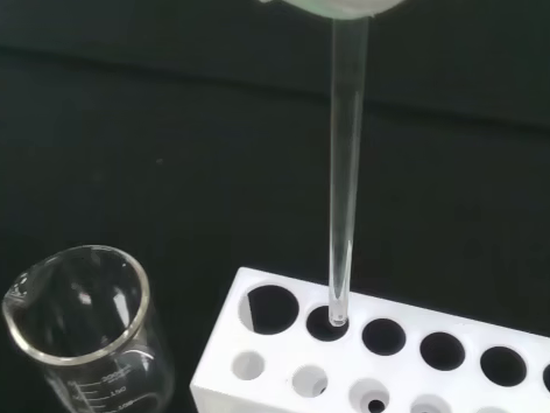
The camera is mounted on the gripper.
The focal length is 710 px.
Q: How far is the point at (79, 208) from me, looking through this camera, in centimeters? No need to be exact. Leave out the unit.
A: 52
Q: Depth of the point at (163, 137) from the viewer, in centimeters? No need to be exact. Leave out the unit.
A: 57
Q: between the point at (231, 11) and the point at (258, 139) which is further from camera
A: point at (231, 11)
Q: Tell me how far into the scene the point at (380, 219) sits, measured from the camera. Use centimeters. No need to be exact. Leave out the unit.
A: 50
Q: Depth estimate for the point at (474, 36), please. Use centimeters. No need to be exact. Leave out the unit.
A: 62
